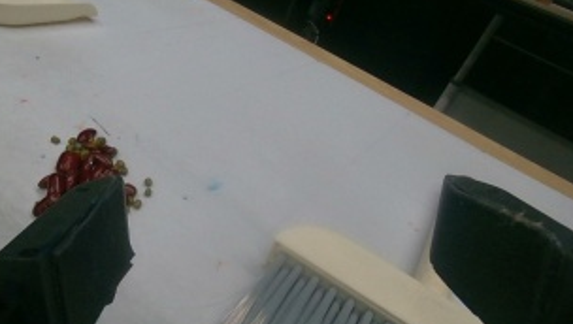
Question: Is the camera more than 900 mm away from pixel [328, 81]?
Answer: no

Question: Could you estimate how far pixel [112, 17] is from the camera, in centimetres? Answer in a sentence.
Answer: In camera coordinates, pixel [112, 17] has a depth of 40.0 cm.

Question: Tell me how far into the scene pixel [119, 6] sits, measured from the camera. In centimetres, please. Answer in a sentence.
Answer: Measured from the camera, pixel [119, 6] is 42.9 cm away.

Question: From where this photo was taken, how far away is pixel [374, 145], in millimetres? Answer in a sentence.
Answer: Seen from the camera, pixel [374, 145] lies at a depth of 364 mm.

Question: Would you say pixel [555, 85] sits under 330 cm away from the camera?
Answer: yes

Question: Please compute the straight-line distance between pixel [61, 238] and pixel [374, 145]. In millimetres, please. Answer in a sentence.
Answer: Measured point to point, pixel [61, 238] and pixel [374, 145] are 320 mm apart.

